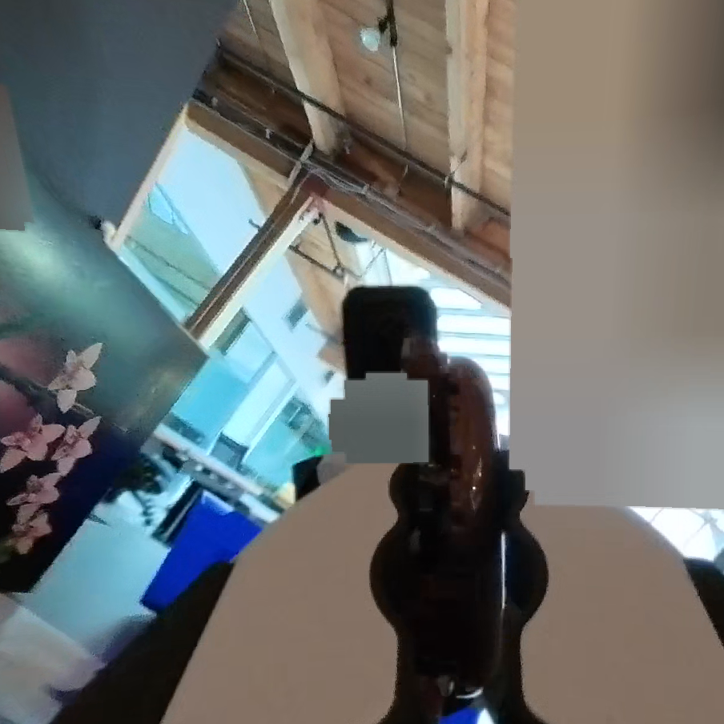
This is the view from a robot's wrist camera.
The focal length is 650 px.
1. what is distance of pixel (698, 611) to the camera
2.9 in
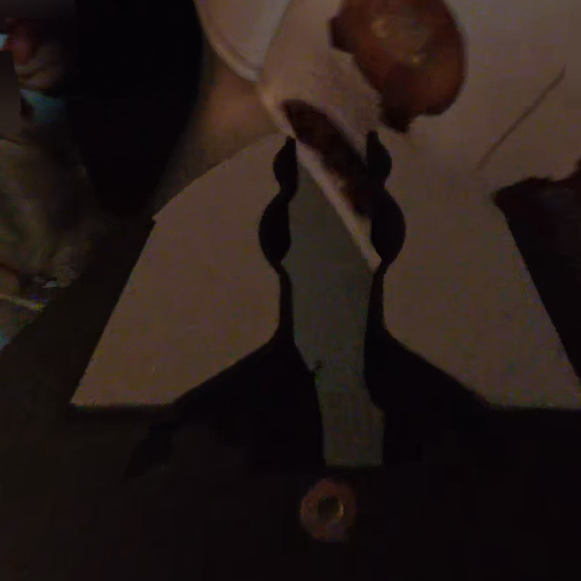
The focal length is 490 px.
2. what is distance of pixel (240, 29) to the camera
7.6 in
